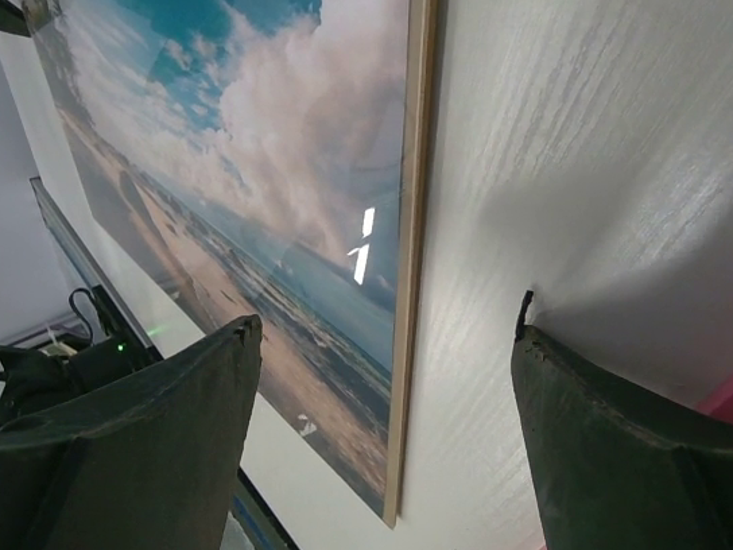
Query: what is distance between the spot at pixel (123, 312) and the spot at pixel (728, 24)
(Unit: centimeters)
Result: 63.4
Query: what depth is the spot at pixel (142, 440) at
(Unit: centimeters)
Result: 8.3
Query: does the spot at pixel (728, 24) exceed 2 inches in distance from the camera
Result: Yes.
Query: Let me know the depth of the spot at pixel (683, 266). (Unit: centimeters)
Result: 10.6
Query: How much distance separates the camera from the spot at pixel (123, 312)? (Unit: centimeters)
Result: 61.4
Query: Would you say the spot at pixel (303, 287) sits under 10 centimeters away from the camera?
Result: No.
